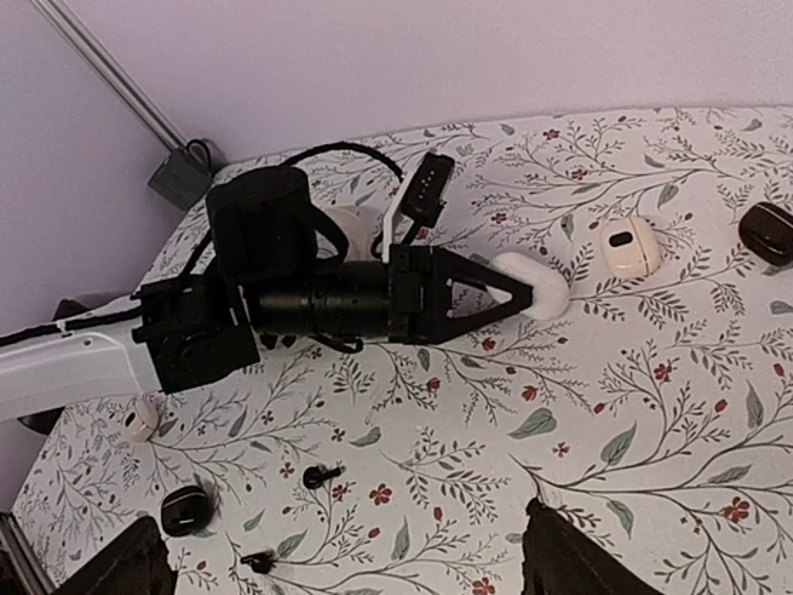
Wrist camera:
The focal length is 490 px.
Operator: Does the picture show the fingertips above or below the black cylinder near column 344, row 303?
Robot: below
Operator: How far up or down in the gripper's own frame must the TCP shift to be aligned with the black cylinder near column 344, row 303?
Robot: down 5.9 centimeters
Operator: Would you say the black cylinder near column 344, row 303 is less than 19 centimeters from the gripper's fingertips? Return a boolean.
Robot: false
